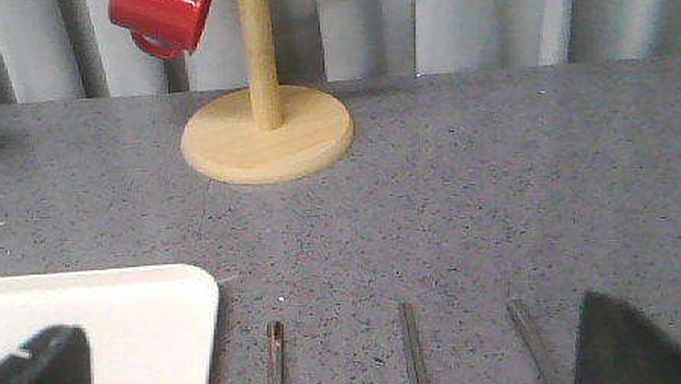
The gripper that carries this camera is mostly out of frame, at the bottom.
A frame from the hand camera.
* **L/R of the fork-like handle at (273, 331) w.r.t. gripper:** left
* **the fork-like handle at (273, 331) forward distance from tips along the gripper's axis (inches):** 12
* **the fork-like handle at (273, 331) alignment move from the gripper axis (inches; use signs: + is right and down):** [-1, 7]
